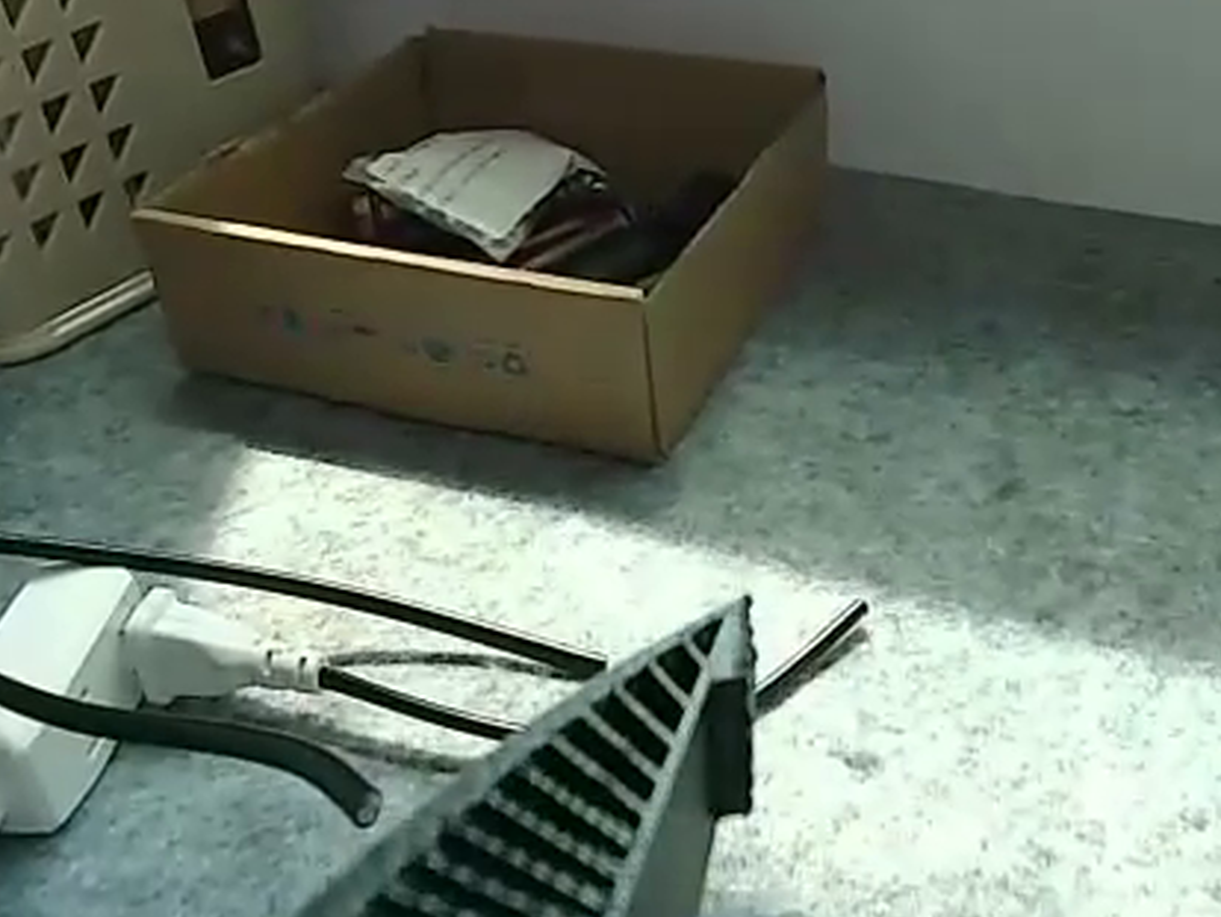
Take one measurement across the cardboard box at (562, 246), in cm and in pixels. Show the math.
Actual size ≈ 17.8 cm
Opposite edges: (156, 204), (789, 270)
Size in pixels = √((789 - 156)² + (270 - 204)²) = 636 px
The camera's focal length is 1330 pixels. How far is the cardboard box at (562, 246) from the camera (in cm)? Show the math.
Depth = focal length × actual size / size in pixels = 1330 × 17.8 / 636 = 37.2 cm
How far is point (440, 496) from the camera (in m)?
0.34
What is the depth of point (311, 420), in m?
0.36
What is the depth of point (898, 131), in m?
0.47
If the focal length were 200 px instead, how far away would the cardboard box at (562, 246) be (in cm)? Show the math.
Depth = focal length × actual size / size in pixels = 200 × 17.8 / 636 = 5.6 cm
